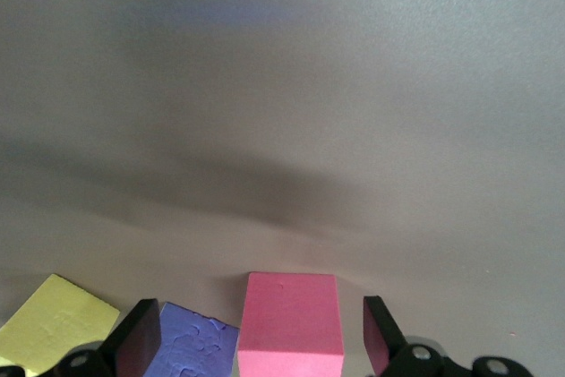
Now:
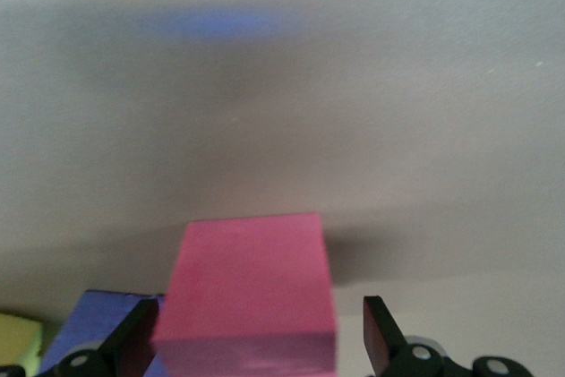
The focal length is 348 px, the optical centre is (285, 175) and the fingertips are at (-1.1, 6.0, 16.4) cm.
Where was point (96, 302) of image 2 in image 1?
[173, 312]
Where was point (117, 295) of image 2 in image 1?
[188, 312]
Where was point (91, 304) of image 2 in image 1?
[170, 314]
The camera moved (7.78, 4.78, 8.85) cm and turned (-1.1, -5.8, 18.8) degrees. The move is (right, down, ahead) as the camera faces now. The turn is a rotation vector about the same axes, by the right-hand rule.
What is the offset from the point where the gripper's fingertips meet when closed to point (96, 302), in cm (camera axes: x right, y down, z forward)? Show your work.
Match in image 1: (173, 312)
Lens distortion: small
Without the rotation = (173, 312) rotated by (1.1, 5.8, -18.8) degrees = (258, 324)
Parallax in x = 258 - 96 = 162 px
Pixels from centre = 258 - 285 = -27 px
Depth = (focal length × move right - pixels from centre × move ahead) / parallax = (348 × 7.78 - (-27) × 8.85) / 162 = (2707.44 - (-238.95)) / 162 = 2946.39 / 162 = 18.2 cm
Right of the camera = (x - centre x) × depth / focal length = (96 - 285) × 18.2 / 348 = -9.9 cm
Down from the camera = (y - centre y) × depth / focal length = (302 - 175) × 18.2 / 348 = 6.6 cm
Offset = (right, down, depth) - fingertips = (-9.9, 6.6, 18.2) - (-1.1, 6.0, 16.4) = (-8.8, 0.6, 1.8) cm
Between the fingers? no
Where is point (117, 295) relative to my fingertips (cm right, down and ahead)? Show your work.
Match in image 1: (188, 312)
Lens distortion: small
Without the rotation = (188, 312) rotated by (1.1, 5.8, -18.8) degrees = (272, 320)
Parallax in x = 272 - 117 = 155 px
Pixels from centre = 272 - 285 = -13 px
Depth = (focal length × move right - pixels from centre × move ahead) / parallax = (348 × 7.78 - (-13) × 8.85) / 155 = (2707.44 - (-115.05)) / 155 = 2822.49 / 155 = 18.2 cm
Right of the camera ≈ -8.9 cm
Down from the camera ≈ 6.4 cm
Offset = (right, down, depth) - fingertips = (-8.9, 6.4, 18.2) - (-1.1, 6.0, 16.4) = (-7.8, 0.4, 1.8) cm
Between the fingers? no
